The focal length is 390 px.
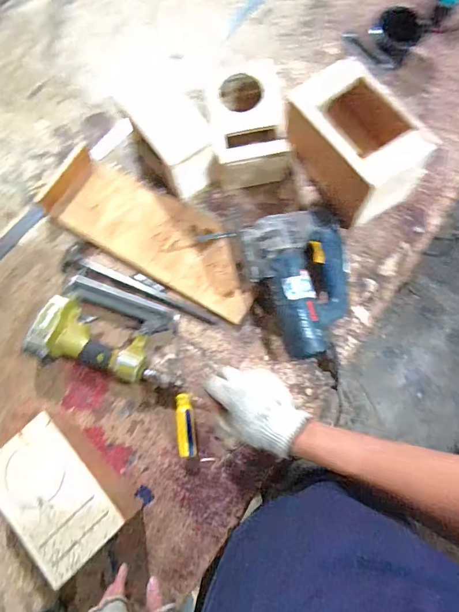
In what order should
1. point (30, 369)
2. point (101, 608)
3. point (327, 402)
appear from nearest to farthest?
point (101, 608), point (30, 369), point (327, 402)

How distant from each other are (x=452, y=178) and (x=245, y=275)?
1.366ft

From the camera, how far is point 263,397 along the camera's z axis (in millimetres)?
500

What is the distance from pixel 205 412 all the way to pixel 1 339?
14.90 inches

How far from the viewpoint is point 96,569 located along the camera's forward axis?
0.59m

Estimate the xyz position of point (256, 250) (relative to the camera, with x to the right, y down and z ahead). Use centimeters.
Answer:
(4.3, -8.6, 60.9)

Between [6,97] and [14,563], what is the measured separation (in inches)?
31.92

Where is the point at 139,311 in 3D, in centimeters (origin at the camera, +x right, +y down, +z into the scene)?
(-15.2, 0.9, 66.2)

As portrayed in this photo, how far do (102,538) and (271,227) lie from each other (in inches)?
19.72

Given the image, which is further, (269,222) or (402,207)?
(402,207)

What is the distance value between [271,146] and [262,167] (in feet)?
0.12

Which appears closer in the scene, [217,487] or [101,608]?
[101,608]

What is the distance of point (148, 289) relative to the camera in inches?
26.54

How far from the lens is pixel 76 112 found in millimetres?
755

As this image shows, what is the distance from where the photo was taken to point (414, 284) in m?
1.37

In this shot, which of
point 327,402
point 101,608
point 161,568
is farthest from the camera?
point 327,402

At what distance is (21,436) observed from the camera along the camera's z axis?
1.816 feet

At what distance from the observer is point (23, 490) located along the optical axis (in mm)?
536

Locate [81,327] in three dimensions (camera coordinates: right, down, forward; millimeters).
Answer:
(-238, 34, 627)

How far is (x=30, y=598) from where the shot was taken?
1.879 ft

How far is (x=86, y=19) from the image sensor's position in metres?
0.81

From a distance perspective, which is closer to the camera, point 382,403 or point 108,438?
point 108,438

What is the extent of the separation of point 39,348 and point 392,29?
836 millimetres
